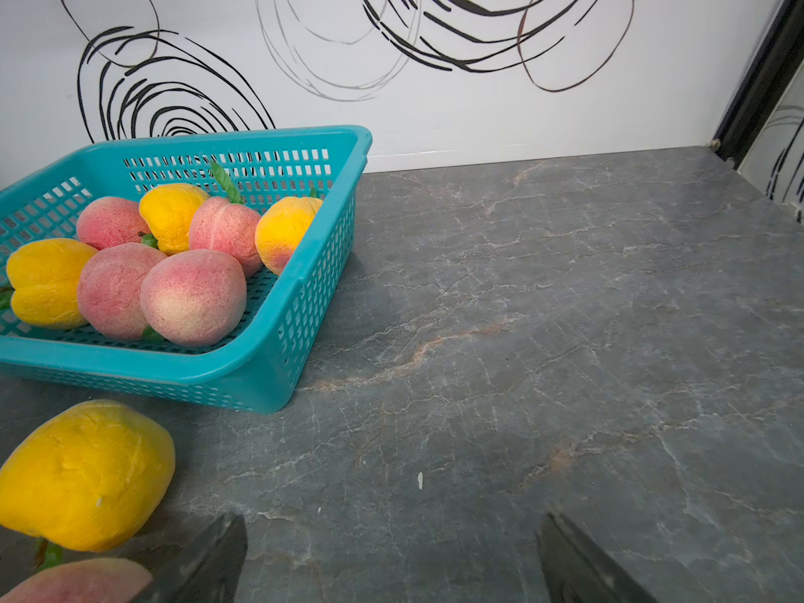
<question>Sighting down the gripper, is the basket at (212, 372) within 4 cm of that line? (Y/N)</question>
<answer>N.</answer>
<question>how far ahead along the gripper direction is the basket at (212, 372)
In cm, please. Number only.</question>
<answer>5.6</answer>
